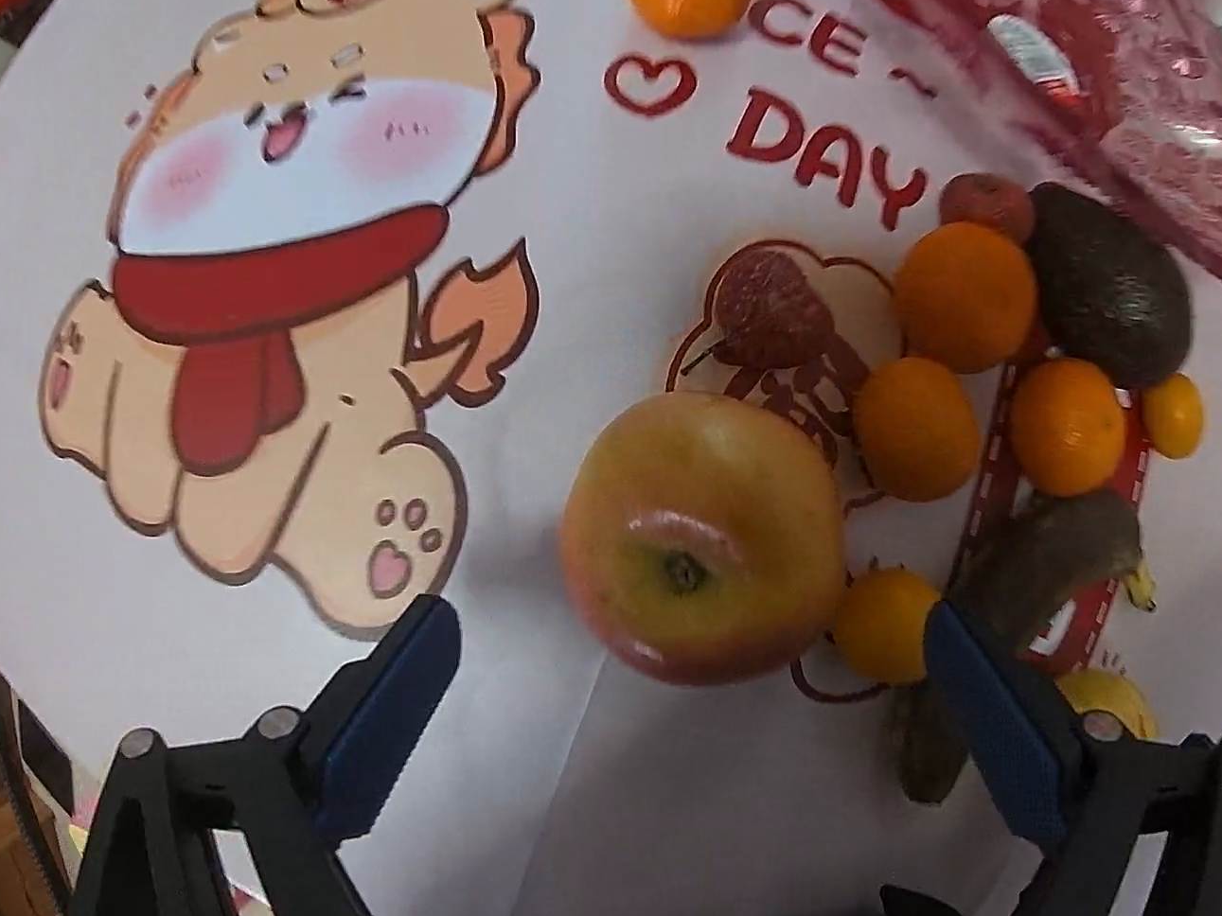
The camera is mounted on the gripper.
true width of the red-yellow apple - 5.8 cm
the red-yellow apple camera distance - 10.7 cm
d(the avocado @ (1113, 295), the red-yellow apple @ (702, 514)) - 15.2 cm
